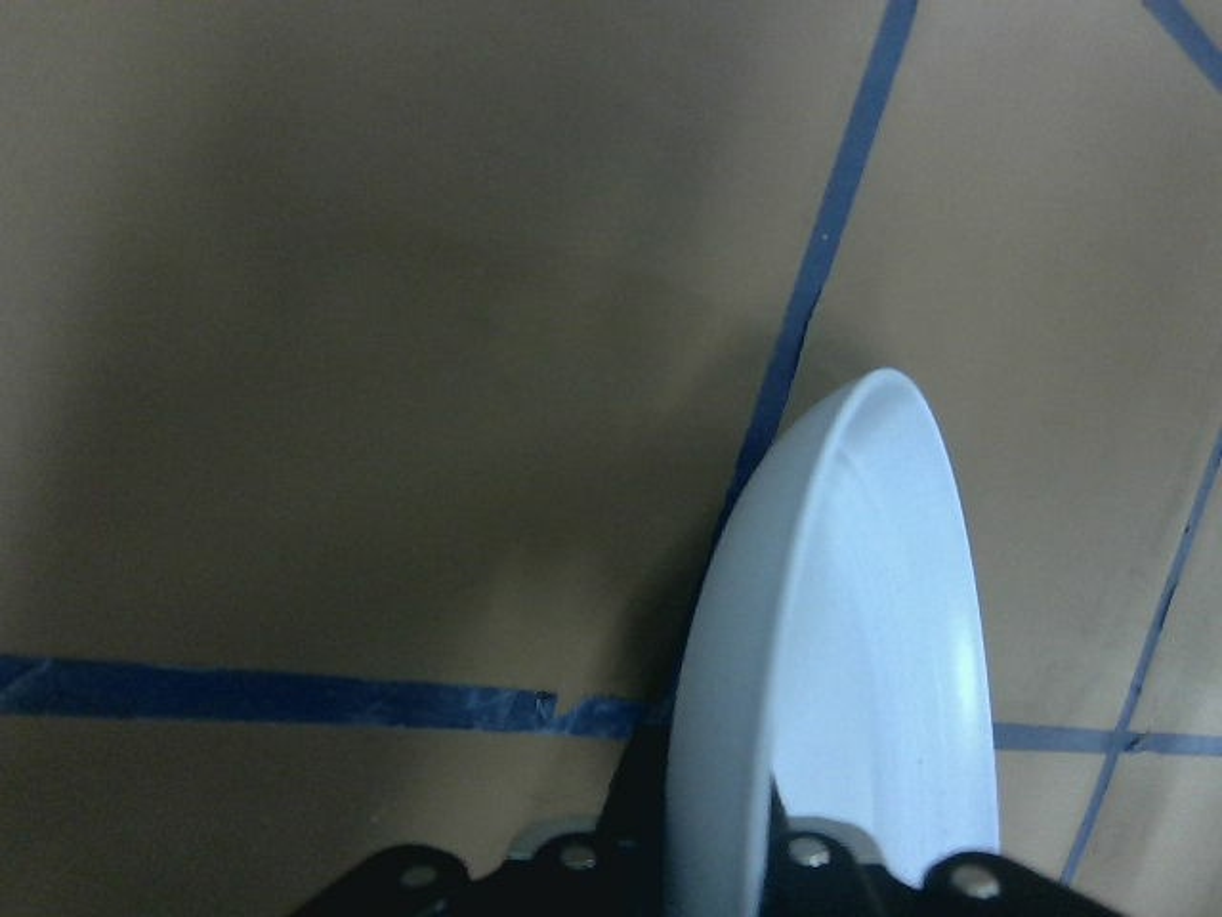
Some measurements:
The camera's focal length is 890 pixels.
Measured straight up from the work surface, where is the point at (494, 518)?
0.0 cm
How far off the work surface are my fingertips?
5.3 cm
